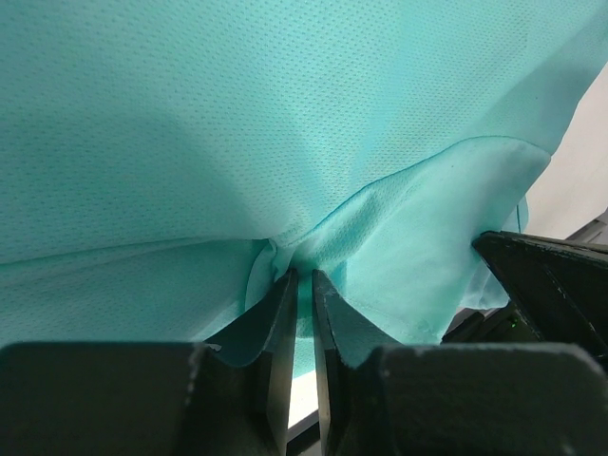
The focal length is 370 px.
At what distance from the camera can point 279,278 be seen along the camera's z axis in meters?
0.130

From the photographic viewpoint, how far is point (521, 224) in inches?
10.31

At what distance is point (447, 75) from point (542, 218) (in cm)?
26.7

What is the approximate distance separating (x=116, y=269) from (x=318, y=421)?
0.197 m

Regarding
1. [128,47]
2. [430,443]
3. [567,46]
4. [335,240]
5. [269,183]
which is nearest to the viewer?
[430,443]

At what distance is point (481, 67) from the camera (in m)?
0.136

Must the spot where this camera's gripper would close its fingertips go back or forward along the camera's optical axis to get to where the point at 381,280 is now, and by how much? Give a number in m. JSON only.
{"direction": "forward", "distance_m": 0.036}

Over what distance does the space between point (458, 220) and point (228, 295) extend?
0.129 m

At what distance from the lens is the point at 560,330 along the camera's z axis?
7.67 inches

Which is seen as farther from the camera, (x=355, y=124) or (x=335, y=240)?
(x=335, y=240)

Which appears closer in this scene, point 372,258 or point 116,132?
point 116,132

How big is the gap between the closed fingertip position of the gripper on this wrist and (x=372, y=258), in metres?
0.039

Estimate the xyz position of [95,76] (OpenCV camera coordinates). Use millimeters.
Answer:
(-42, -31, 73)

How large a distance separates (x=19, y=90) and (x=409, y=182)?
0.400 feet

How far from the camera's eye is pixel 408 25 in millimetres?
110

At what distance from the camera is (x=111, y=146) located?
0.080 metres

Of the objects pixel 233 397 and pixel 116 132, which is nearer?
pixel 233 397

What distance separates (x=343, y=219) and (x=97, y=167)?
0.263 feet

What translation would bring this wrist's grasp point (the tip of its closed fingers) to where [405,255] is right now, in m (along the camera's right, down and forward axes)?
(0.050, -0.007, 0.036)

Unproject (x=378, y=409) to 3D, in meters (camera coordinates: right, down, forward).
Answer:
(0.007, 0.017, 0.036)

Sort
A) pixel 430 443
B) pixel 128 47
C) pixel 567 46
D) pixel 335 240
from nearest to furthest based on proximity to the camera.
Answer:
pixel 430 443 → pixel 128 47 → pixel 335 240 → pixel 567 46

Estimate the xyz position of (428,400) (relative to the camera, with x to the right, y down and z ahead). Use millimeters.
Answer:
(10, 14, 30)

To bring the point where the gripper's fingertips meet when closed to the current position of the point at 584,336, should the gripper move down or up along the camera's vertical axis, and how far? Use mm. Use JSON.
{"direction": "down", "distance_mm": 35}

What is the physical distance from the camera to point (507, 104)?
0.550ft

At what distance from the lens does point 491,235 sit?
21.0 cm

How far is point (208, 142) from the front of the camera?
90mm

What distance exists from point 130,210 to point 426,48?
0.102m
